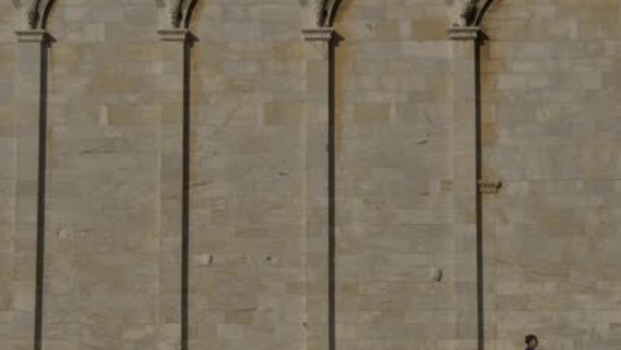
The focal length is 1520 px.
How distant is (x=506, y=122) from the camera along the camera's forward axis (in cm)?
2940

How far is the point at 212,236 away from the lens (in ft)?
95.5

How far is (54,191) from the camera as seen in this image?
29.2 meters

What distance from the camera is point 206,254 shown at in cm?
2905

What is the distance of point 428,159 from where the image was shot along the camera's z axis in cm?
2929

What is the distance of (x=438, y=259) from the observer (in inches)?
1142

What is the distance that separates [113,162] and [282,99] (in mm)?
3504

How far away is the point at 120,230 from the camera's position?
2911 cm

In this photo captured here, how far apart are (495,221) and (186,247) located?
5.95 meters

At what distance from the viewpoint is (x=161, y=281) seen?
28.9 m

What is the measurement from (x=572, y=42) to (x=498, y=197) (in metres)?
3.36

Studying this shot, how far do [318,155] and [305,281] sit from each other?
7.98 feet

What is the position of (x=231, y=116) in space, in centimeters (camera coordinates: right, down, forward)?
(-153, -113, 2940)

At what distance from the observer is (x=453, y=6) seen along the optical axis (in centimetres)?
2961

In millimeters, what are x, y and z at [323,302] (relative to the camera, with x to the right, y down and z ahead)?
(242, 2419, 28749)

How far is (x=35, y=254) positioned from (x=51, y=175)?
1593mm

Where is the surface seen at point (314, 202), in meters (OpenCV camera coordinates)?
(0.07, 0.52, 29.02)

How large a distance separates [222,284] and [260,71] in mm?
4207
